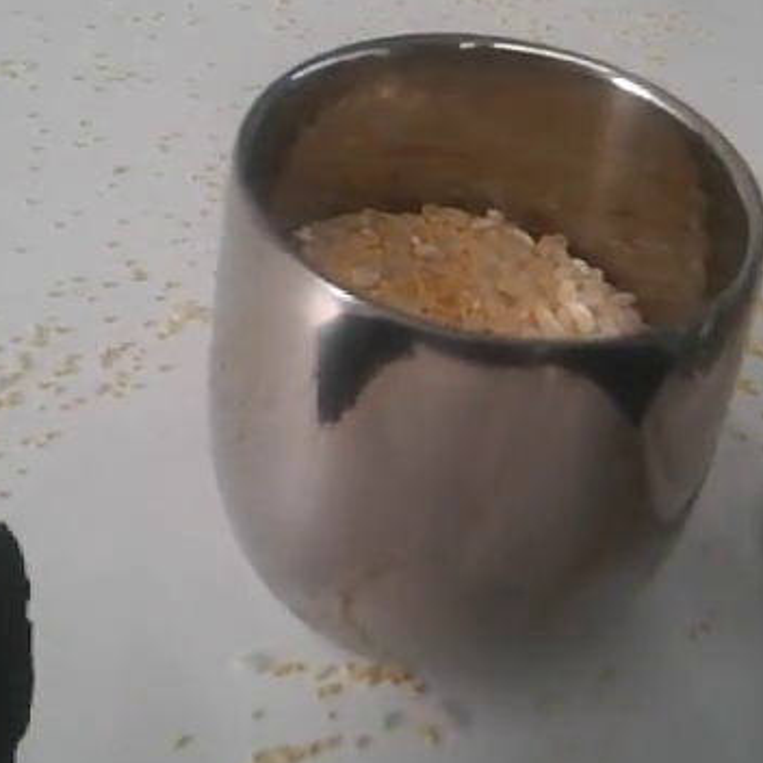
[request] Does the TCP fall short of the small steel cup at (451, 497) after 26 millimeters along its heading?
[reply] no
